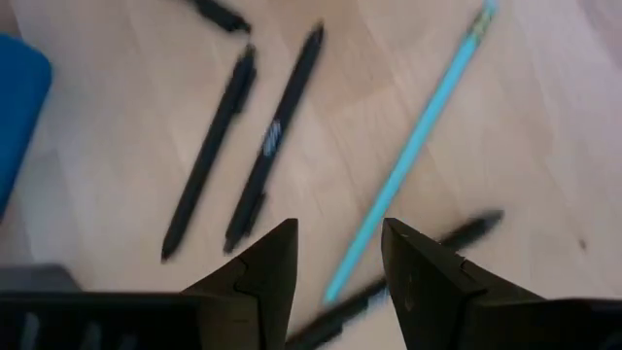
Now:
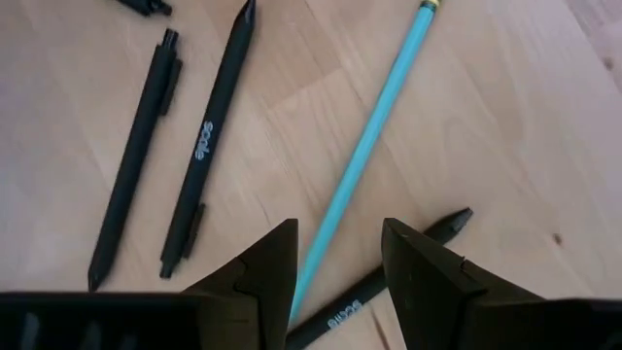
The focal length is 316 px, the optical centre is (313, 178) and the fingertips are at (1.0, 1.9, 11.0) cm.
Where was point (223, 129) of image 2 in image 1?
[286, 132]
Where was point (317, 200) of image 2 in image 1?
[364, 196]
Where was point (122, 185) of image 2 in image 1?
[197, 175]
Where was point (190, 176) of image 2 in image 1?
[256, 170]
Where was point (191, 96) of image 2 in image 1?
[262, 101]
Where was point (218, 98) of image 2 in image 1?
[284, 106]
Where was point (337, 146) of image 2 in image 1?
[385, 151]
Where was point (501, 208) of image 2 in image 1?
[531, 212]
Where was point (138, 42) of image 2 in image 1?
[221, 53]
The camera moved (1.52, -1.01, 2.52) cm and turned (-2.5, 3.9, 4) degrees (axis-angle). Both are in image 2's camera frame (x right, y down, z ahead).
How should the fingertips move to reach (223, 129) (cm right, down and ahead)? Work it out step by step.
Match in image 1: (286, 132)
Lens distortion: small
Without the rotation = (286, 132) rotated by (2.5, -3.9, -4) degrees = (260, 120)
Disparity in x = 260 - 223 = 37 px
Pixels from centre = 260 - 313 = -53 px
Depth = (focal length · move right - pixels from centre · move ahead) / disparity = (316 · 1.52 - (-53) · 2.52) / 37 = (480.32 - (-133.56)) / 37 = 613.88 / 37 = 16.6 cm
Right of the camera = (x - centre x) · depth / focal length = (223 - 313) · 16.6 / 316 = -4.7 cm
Down from the camera = (y - centre y) · depth / focal length = (129 - 178) · 16.6 / 316 = -2.6 cm
From the fingertips = (right, down, depth) - fingertips = (-4.7, -2.6, 16.6) - (1.0, 1.9, 11.0) = (-5.7, -4.5, 5.6) cm
Is that point where the fingertips would close? no
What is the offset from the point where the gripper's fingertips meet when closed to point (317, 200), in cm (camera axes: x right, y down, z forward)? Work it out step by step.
Match in image 1: (364, 196)
Lens distortion: small
Without the rotation = (364, 196) rotated by (2.5, -3.9, -4) degrees = (343, 179)
Disparity in x = 343 - 317 = 26 px
Pixels from centre = 343 - 313 = 30 px
Depth = (focal length · move right - pixels from centre · move ahead) / disparity = (316 · 1.52 - 30 · 2.52) / 26 = (480.32 - 75.6) / 26 = 404.72 / 26 = 15.6 cm
Right of the camera = (x - centre x) · depth / focal length = (317 - 313) · 15.6 / 316 = 0.2 cm
Down from the camera = (y - centre y) · depth / focal length = (200 - 178) · 15.6 / 316 = 1.1 cm
From the fingertips = (right, down, depth) - fingertips = (0.2, 1.1, 15.6) - (1.0, 1.9, 11.0) = (-0.8, -0.8, 4.6) cm
Is that point where the fingertips would close? no
